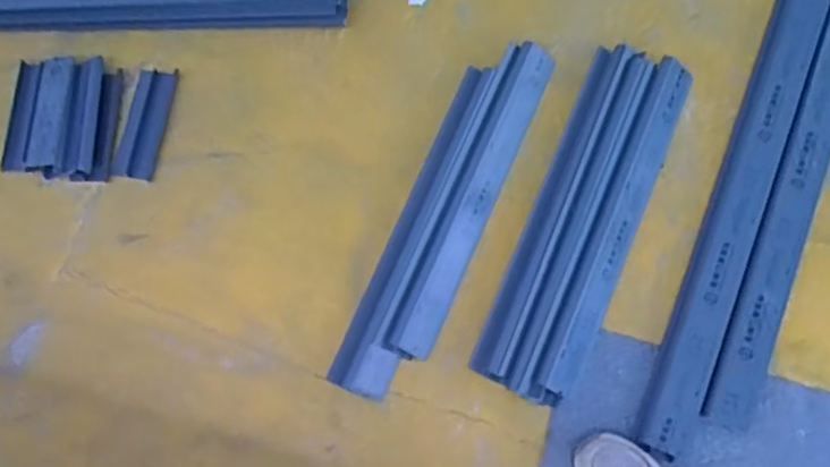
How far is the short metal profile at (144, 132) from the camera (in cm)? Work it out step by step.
Edges: (159, 71), (130, 178)
True size ≈ 19.4 cm
Size in pixels = sqrt((159 - 130)^2 + (178 - 71)^2) = 111 px
Focal length ≈ 750 px
Depth = focal length * true size / size in pixels = 750 * 19.4 / 111 = 131.1 cm
